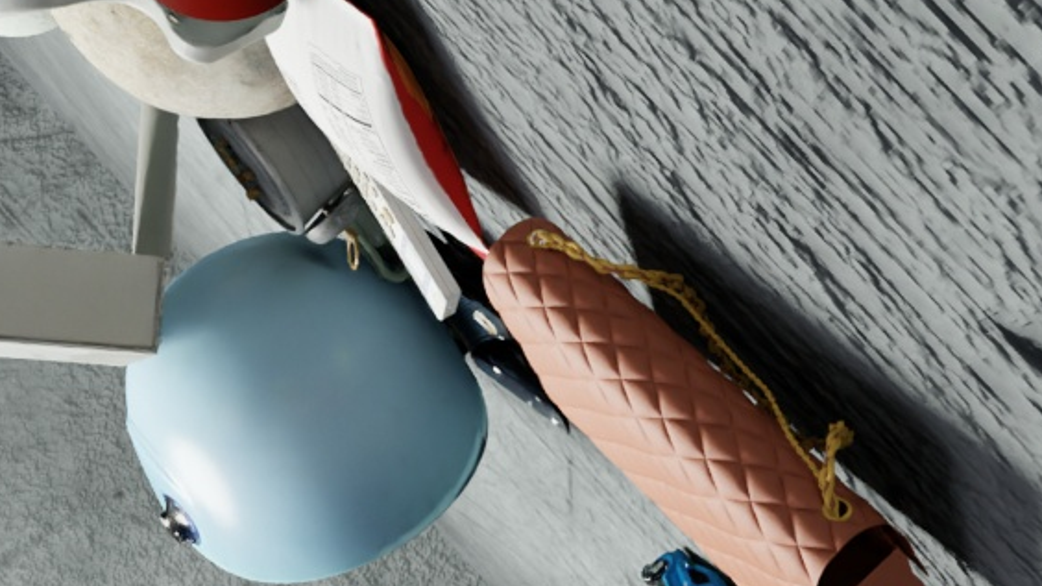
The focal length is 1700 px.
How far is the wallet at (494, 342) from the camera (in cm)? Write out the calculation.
Endpoints: (446, 232), (549, 418)
Physical size ≈ 11.2 cm
Size in pixels = √((549 - 446)² + (418 - 232)²) = 213 px
Distance from the camera = focal length · physical size / size in pixels = 1700 · 11.2 / 213 = 89.4 cm
